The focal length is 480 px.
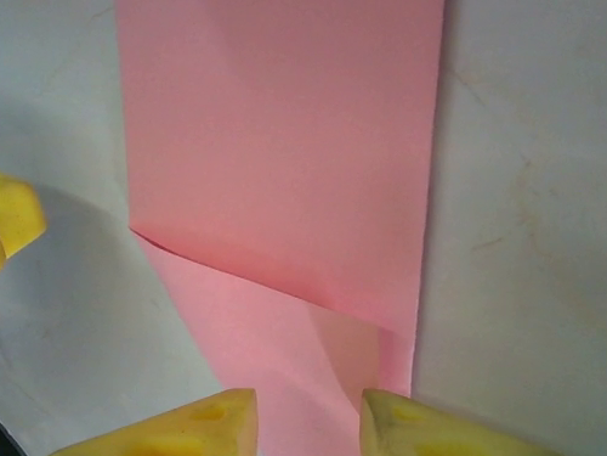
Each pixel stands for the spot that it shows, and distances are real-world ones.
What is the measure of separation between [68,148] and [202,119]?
74 millimetres

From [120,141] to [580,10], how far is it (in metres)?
0.125

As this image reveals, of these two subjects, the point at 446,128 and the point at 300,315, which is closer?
the point at 446,128

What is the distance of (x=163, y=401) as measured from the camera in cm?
16.8

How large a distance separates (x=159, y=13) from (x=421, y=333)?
10.2cm

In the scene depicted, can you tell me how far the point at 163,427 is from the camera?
73 millimetres

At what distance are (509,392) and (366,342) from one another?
31 millimetres

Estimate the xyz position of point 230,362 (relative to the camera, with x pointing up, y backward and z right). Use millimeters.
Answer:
(-39, -138, -21)

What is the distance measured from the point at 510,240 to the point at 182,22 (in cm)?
9.3

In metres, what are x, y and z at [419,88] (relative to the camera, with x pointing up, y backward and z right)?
(0.025, -0.086, 0.021)

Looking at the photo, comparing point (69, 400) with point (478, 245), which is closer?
point (478, 245)

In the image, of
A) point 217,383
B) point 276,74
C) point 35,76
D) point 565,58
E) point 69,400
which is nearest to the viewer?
point 565,58

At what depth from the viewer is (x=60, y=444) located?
0.244 meters

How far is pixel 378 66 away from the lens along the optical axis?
0.090 m

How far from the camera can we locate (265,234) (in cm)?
11.8

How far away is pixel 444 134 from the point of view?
0.085 metres

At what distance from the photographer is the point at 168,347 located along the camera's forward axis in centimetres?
15.7

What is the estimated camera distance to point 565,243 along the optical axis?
0.077 m

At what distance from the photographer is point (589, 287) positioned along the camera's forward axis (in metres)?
0.076

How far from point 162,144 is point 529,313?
10.3 cm

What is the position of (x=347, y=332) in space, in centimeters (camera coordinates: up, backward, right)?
(-2.4, -10.8, 1.0)

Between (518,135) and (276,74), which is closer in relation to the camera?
(518,135)

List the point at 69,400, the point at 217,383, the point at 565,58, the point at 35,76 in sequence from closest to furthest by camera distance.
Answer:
the point at 565,58
the point at 217,383
the point at 35,76
the point at 69,400
